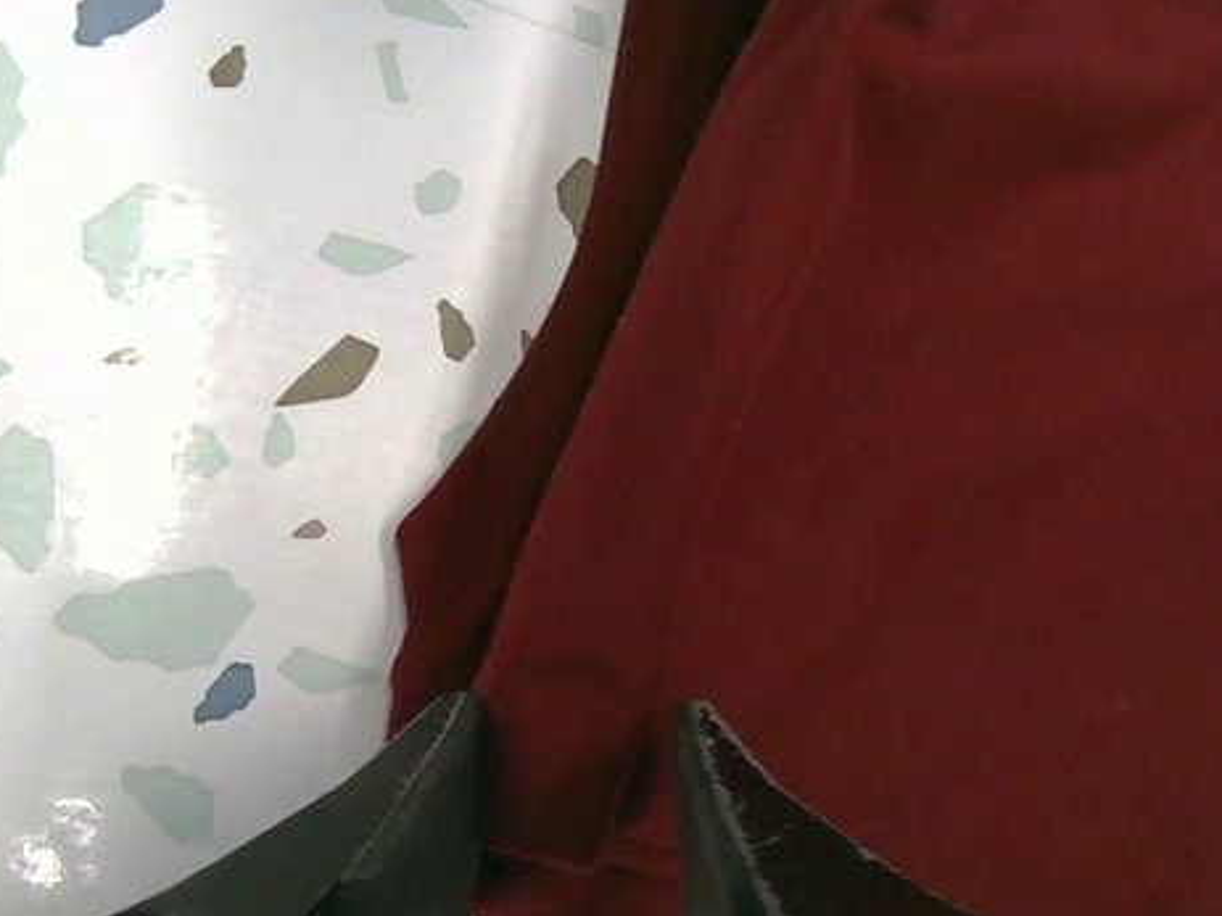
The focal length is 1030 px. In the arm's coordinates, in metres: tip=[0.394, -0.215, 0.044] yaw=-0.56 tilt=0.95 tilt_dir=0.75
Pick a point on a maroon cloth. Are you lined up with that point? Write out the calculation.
Maroon cloth: at (993, 455)
Spot straight below the gripper: (567, 717)
Gap right in the picture ≈ 0.085 m
Gap up in the picture ≈ 0.045 m
Picture right, in the arm's axes = (cos(yaw), sin(yaw)) = (cos(-0.56), sin(-0.56)) = (0.847, -0.531)
Picture up, in the arm's axes = (-sin(yaw), cos(yaw)) = (0.531, 0.847)
Move = gap right × picture right + gap up × picture up = 0.085 × (0.847, -0.531) + 0.045 × (0.531, 0.847) = (0.096, -0.007) m
Goal = tip + move = (0.394, -0.215) + (0.096, -0.007) = (0.490, -0.222) m
Length of the move = √(0.096² + (-0.007)²) = 0.096 m
Lined up (within 0.02 m)? 0.096 ≥ 0.02, so no
